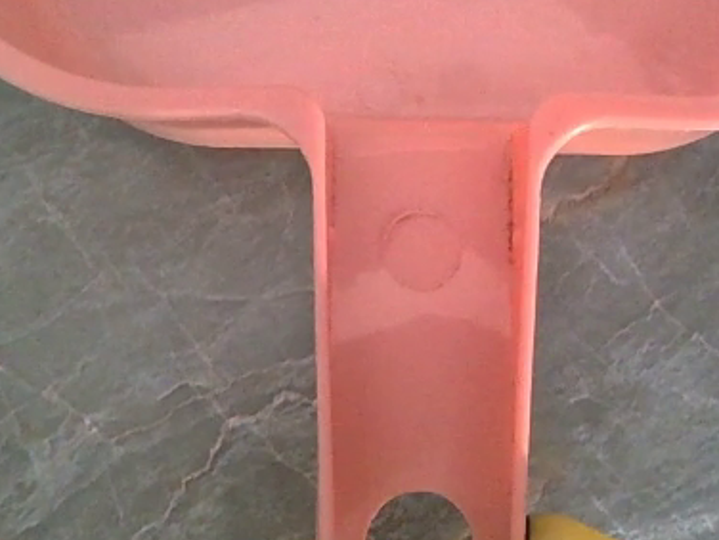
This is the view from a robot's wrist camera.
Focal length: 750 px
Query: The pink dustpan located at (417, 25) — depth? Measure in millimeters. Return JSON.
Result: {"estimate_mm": 121}
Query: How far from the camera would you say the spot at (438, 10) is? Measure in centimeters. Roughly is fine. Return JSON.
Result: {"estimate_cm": 12}
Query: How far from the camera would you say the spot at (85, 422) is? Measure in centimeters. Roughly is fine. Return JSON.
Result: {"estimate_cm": 12}
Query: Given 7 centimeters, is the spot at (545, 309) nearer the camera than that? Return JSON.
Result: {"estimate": false}
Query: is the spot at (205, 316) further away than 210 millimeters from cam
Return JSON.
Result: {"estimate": false}
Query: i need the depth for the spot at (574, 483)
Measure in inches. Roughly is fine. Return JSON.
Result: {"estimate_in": 5}
